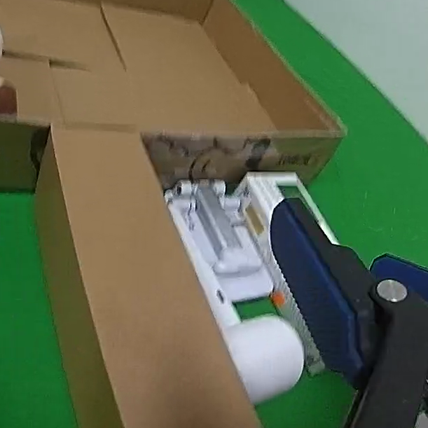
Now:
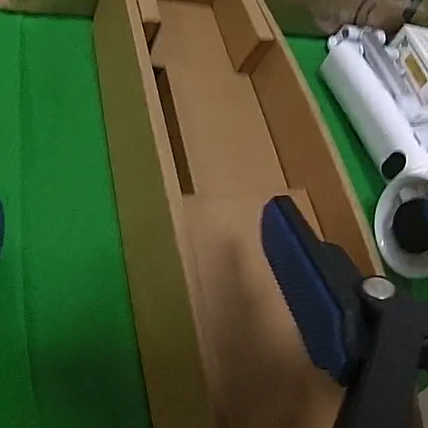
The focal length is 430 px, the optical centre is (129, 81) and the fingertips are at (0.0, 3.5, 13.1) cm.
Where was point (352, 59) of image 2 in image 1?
[177, 218]
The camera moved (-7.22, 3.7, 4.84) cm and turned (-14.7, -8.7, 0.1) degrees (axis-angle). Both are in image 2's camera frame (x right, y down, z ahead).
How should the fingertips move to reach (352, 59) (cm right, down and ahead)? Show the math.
Match in image 1: (177, 218)
Lens distortion: too large to triangulate
Depth ≈ 26.2 cm
Right of the camera ≈ 15.0 cm
Down from the camera ≈ -1.5 cm
From the fingertips = (right, down, depth) − fingertips = (15.0, -1.5, 26.2) − (0.0, 3.5, 13.1) = (15.0, -5.0, 13.1) cm
Would the fingertips close on that exact spot? no
